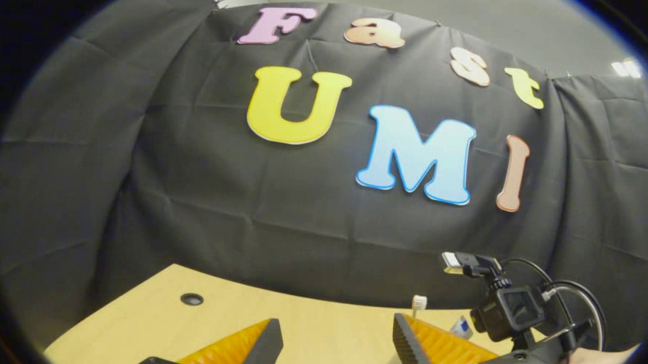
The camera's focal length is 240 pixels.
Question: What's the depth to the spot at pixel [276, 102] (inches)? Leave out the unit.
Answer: 31.1

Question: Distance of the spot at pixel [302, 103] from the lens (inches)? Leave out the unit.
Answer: 31.6

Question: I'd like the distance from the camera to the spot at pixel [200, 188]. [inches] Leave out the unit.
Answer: 29.7

